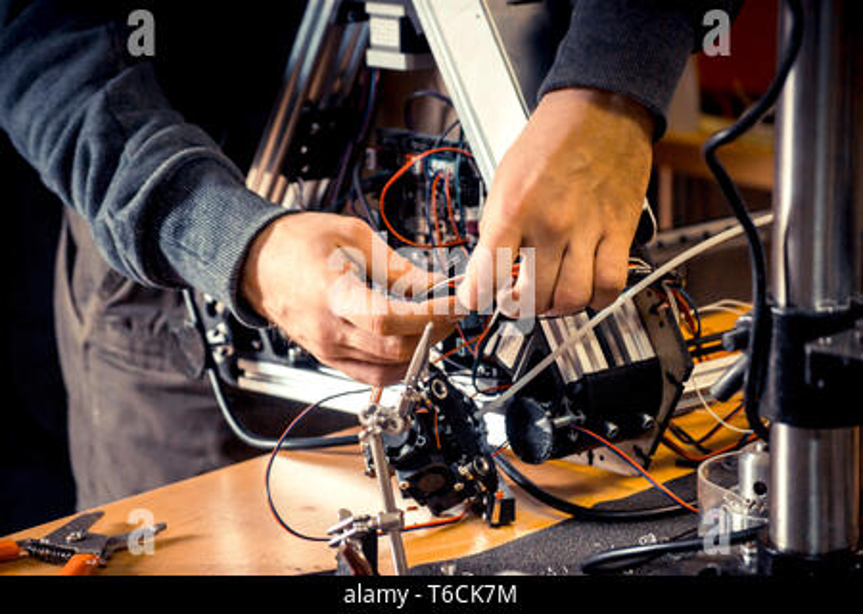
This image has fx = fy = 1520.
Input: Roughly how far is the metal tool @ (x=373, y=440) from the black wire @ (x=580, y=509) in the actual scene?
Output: 0.213 meters
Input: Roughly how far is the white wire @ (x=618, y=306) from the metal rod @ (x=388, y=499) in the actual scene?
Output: 0.232 meters
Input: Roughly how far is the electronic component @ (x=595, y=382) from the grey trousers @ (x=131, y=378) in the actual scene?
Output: 0.564 meters
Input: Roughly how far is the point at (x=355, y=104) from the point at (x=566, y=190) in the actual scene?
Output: 0.412 meters
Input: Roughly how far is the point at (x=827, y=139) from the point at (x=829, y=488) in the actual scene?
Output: 0.170 meters
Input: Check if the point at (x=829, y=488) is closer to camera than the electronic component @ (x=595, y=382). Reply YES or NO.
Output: YES
